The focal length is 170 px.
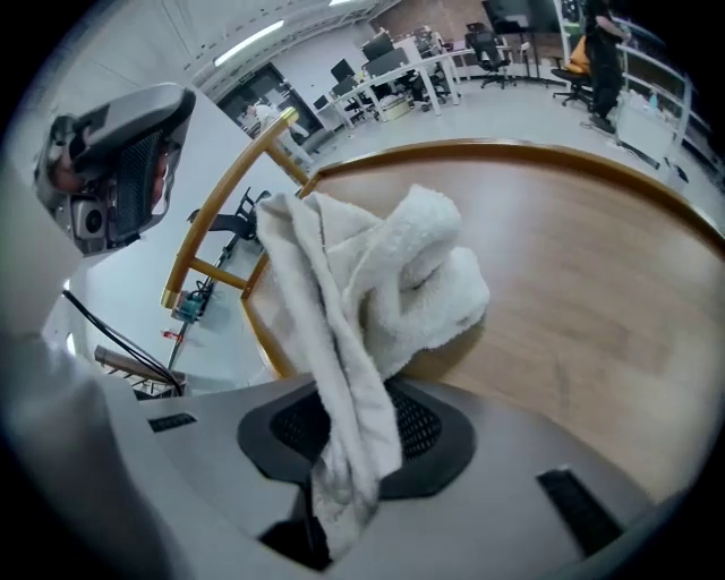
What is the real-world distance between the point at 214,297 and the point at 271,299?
2741mm

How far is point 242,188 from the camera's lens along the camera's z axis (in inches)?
71.56

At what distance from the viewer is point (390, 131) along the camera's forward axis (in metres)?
1.902

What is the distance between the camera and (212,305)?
203.7 cm

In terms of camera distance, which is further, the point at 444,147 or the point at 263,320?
the point at 263,320

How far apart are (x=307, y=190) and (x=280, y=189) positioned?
7.989 ft

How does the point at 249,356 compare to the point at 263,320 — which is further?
the point at 249,356

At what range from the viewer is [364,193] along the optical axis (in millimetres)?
204

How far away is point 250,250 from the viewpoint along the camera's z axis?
80.26 inches

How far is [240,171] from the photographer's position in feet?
0.682

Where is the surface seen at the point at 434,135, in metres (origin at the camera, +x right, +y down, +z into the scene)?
(0.750, -1.589, 1.351)

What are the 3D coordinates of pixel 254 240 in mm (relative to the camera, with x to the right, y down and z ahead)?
(-1498, -644, 2086)

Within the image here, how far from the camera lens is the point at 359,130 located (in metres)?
2.608

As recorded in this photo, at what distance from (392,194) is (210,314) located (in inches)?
117.32

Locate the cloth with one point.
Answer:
[385, 283]

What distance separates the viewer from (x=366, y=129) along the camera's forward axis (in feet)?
8.034

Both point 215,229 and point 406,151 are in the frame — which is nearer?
point 406,151

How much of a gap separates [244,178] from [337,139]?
2.407 meters
